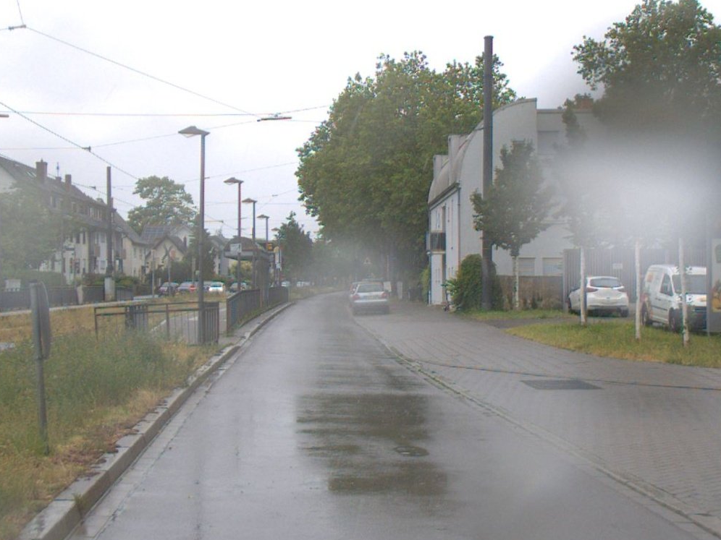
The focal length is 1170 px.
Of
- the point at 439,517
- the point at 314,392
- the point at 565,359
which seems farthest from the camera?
the point at 565,359

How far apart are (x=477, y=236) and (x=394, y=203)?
20.9m

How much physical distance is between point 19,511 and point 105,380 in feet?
19.8

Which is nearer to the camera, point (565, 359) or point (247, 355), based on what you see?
point (565, 359)

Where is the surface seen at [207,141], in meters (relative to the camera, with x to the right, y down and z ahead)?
(-3.37, -2.69, 25.62)

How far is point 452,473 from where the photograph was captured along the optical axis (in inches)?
365

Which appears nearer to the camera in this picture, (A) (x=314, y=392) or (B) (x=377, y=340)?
(A) (x=314, y=392)

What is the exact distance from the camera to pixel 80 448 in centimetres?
954

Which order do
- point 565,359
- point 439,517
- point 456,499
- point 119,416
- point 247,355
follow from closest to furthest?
point 439,517 → point 456,499 → point 119,416 → point 565,359 → point 247,355

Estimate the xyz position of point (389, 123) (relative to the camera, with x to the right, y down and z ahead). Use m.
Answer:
(1.82, -9.00, 75.45)

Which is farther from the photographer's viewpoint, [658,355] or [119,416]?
[658,355]

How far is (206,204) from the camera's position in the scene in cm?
2565

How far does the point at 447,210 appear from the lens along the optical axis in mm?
63476

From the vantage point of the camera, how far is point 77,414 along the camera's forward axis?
10.6 metres

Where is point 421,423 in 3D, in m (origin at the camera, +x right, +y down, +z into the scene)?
(0.65, 1.56, 12.45)

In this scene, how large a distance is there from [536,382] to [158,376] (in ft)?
19.6

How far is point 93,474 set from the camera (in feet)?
27.2

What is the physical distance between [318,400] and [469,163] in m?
40.1

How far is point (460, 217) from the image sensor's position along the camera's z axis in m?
54.1

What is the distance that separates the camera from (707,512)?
305 inches

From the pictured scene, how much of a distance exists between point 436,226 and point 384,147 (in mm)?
10388

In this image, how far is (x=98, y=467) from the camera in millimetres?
8720

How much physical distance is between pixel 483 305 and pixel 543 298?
9.17 feet
